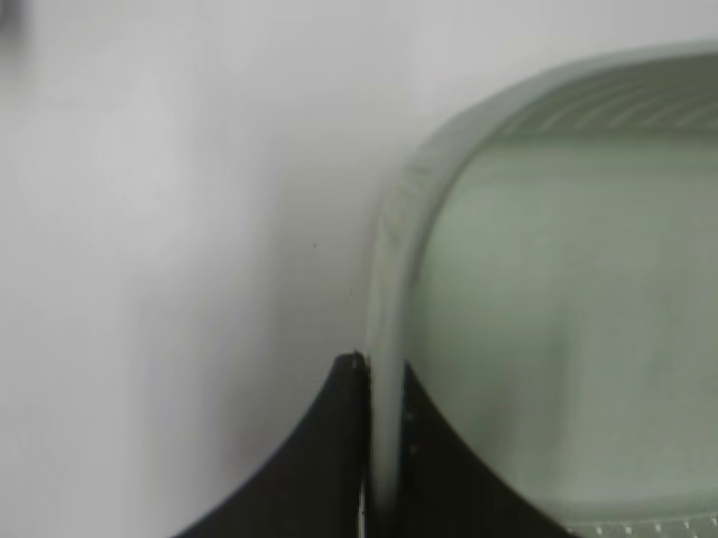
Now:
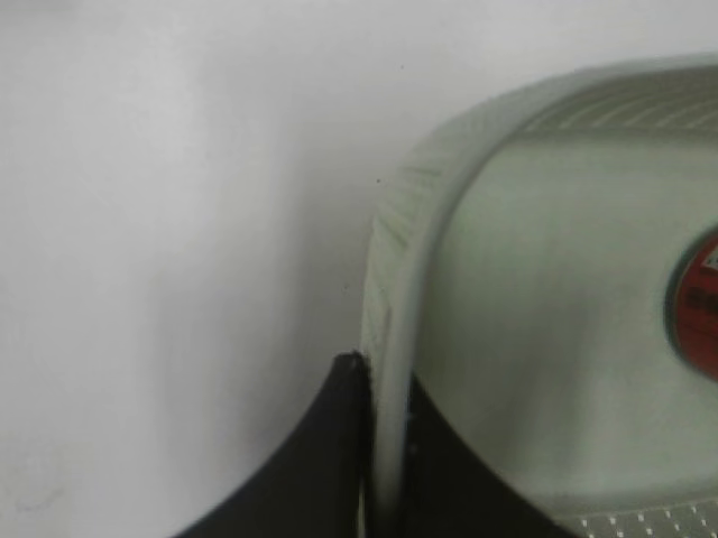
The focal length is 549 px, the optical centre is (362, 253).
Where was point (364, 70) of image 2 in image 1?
[297, 150]
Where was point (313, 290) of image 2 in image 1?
[253, 346]
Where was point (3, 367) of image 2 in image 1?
out of view
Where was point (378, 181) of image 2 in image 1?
[312, 246]
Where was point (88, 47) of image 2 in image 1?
[44, 132]
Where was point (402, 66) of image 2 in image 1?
[331, 147]
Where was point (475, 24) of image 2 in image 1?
[393, 112]
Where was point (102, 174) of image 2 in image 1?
[55, 244]
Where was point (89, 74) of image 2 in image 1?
[45, 156]
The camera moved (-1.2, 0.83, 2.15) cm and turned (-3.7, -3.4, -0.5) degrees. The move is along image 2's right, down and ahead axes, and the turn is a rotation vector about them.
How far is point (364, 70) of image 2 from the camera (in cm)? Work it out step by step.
Match in image 1: (297, 150)
Lens distortion: small
With the camera's turn undone = (297, 150) rotated by (3.7, 3.4, 0.5) degrees = (330, 113)
Disparity in y = 113 − 70 = 43 px
Pixels from centre = 113 − 253 = -140 px
Depth = (focal length × move down − pixels from centre × move ahead) ÷ disparity = (549 × 0.83 − (-140) × 2.15) ÷ 43 = (455.67 − (-301)) ÷ 43 = 756.67 ÷ 43 = 17.6 cm
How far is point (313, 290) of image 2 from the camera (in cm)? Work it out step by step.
Match in image 1: (253, 346)
Lens distortion: small
With the camera's turn undone = (253, 346) rotated by (3.7, 3.4, 0.5) degrees = (287, 308)
Disparity in x = 287 − 313 = -26 px
Pixels from centre = 287 − 362 = -75 px
Depth = (focal length × move right − pixels from centre × move ahead) ÷ disparity = (549 × (-1.2) − (-75) × 2.15) ÷ (-26) = (-658.8 − (-161.25)) ÷ (-26) = -497.55 ÷ (-26) = 19.1 cm
